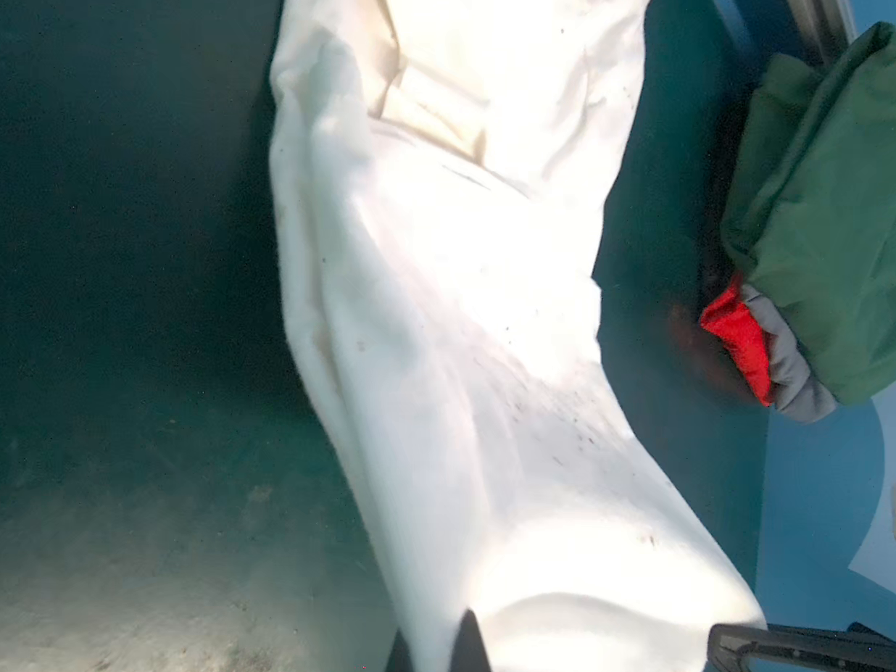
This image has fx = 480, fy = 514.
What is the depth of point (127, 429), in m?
0.156
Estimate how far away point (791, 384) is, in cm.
48.6
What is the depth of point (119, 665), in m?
0.155
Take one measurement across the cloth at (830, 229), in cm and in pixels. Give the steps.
Physical size ≈ 30.7 cm
Opposite edges: (805, 64), (858, 402)
Size in the image = √((858 − 805)² + (402 − 64)²) = 342 px
